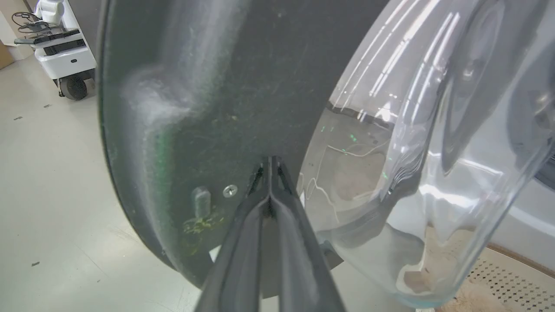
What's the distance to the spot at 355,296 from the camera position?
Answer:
51.1 cm
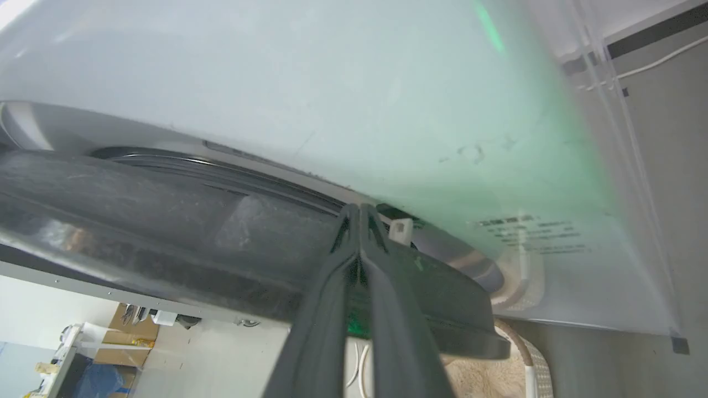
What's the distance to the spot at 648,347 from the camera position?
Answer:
36.1 cm
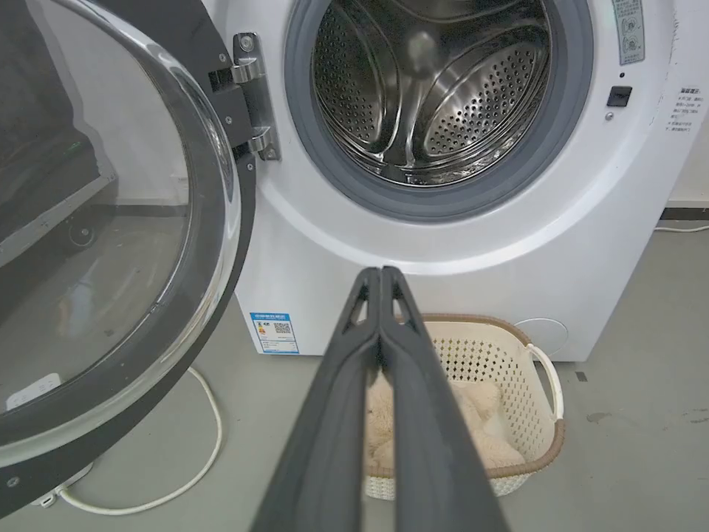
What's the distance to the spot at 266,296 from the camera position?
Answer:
60.5 cm
